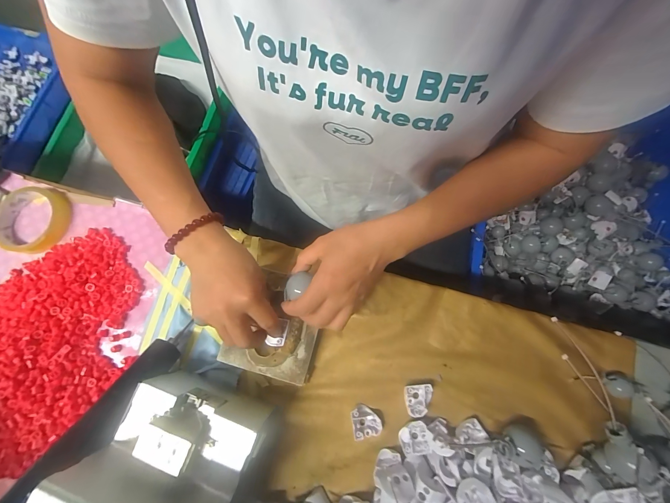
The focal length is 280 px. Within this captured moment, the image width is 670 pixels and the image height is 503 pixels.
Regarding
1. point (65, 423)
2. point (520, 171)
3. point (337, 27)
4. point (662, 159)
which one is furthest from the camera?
point (662, 159)

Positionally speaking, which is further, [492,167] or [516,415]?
[516,415]

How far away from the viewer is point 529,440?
299 millimetres

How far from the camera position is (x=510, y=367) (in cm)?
34.2

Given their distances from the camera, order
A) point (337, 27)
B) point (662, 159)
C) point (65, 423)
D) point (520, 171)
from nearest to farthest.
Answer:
point (337, 27)
point (520, 171)
point (65, 423)
point (662, 159)

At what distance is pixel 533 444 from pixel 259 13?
0.443 m

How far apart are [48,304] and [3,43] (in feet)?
4.047

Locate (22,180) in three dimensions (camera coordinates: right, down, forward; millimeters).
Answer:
(-456, -103, 415)

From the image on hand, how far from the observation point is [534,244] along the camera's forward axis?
52.4cm

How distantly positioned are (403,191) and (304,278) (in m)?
0.167

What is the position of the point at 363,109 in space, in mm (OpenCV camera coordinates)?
(20, -99, 198)

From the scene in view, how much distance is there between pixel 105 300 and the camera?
361 millimetres

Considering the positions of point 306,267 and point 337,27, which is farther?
point 306,267

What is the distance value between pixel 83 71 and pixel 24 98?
39.92 inches

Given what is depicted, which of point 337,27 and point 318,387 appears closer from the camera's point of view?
point 337,27

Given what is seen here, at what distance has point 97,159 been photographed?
30.32 inches

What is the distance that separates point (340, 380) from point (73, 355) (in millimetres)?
329

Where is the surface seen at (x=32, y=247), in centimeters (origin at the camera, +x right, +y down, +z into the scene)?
(-39.6, -0.6, 37.2)

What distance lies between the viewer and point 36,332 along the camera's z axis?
0.345m

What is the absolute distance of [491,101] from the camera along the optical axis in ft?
0.587

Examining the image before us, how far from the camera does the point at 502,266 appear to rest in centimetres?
56.0

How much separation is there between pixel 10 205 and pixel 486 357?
2.177 ft

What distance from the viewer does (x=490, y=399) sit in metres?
0.331
